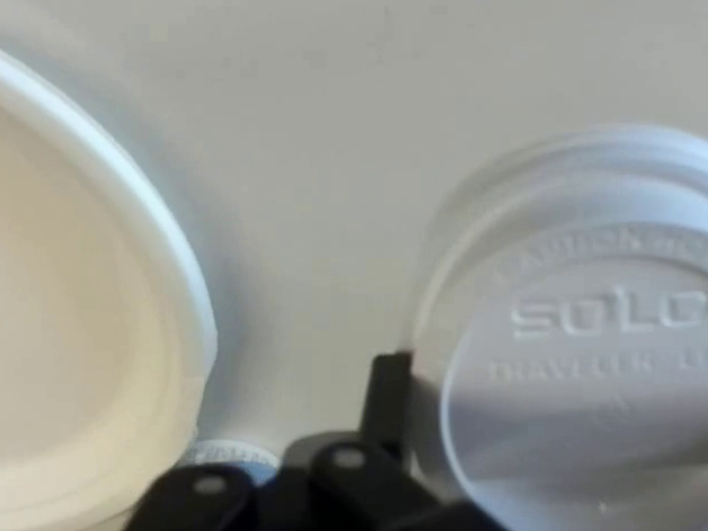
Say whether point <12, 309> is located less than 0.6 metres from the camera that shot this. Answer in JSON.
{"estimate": true}
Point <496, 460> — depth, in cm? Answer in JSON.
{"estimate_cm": 15.3}
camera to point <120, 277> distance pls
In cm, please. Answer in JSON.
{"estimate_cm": 29.8}
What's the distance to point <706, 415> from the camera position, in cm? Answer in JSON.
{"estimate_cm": 14.6}
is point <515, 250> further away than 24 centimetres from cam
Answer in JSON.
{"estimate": false}
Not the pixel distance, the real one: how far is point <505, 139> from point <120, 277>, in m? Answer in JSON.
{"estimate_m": 0.141}
